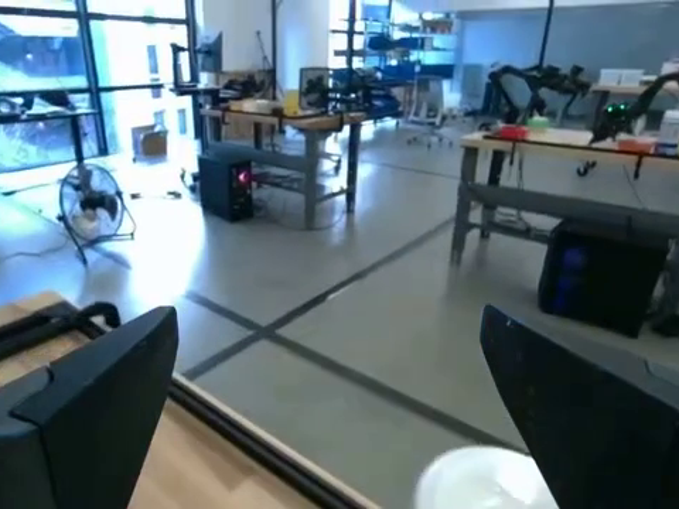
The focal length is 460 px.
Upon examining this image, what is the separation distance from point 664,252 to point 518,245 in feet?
3.835

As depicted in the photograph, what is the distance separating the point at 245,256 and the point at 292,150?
115.2 centimetres

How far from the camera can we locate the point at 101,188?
3276mm

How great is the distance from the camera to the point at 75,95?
14.980ft

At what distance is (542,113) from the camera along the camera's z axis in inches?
129.22

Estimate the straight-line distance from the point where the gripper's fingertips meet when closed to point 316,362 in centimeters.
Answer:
201.0

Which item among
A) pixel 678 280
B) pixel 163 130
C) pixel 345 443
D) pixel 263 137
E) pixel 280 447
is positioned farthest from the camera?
pixel 163 130

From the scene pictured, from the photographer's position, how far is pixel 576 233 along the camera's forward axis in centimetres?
248.0

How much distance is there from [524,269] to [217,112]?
2735 millimetres

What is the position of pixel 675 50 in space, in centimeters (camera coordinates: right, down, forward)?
(293.4, -179.7, 429.8)

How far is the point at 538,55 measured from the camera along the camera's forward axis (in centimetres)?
487.1

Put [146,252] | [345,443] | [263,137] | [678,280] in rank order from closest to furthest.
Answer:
[345,443]
[678,280]
[146,252]
[263,137]

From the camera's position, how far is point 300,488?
50.1cm

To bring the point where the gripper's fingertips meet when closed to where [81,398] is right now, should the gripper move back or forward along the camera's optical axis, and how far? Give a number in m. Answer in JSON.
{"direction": "back", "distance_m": 0.046}

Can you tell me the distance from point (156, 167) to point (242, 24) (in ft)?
5.871

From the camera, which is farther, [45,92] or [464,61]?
[464,61]

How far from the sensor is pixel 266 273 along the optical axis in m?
2.853

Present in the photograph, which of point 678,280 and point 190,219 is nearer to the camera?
point 678,280

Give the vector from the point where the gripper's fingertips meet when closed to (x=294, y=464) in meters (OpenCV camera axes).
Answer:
(-0.051, 0.220, 0.409)

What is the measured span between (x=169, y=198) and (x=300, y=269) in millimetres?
1923

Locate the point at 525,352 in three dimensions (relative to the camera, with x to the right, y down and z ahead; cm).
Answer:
(3.6, 1.9, 9.3)

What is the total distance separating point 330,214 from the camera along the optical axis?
3958 millimetres

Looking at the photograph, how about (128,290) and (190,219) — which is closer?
(128,290)

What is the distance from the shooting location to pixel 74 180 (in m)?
3.226

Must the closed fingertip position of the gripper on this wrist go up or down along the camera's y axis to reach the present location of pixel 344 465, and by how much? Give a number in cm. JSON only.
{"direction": "down", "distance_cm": 69.1}

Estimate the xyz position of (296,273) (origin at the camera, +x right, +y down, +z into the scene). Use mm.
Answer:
(-276, 118, 2872)

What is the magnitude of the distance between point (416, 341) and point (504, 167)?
182.2cm
